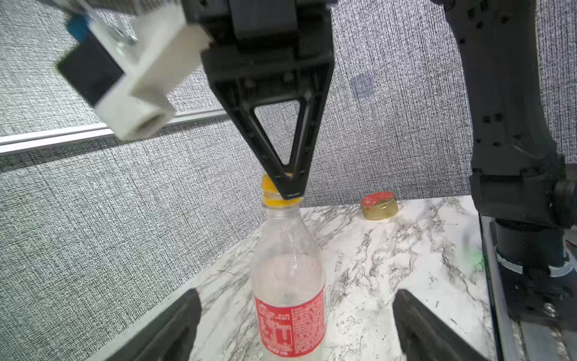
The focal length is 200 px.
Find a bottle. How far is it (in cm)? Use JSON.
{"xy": [287, 334], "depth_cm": 15.1}
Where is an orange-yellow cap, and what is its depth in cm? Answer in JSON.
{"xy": [273, 199], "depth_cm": 14.1}
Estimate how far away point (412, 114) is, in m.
0.56
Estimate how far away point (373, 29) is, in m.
0.54
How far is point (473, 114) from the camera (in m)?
0.24
